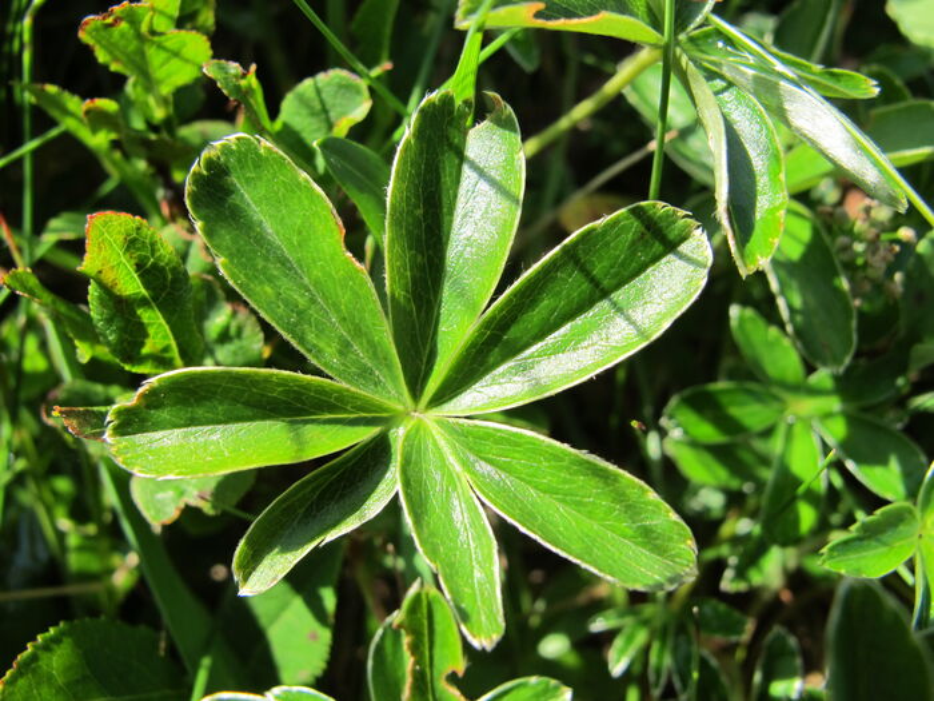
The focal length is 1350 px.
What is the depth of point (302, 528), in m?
0.113
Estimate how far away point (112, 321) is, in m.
0.124
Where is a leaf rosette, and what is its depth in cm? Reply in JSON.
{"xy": [426, 365], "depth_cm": 11.7}
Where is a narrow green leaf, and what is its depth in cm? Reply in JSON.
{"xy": [450, 226], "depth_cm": 11.6}
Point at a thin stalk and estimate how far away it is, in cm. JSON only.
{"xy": [594, 100], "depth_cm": 14.2}
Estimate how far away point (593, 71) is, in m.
0.187
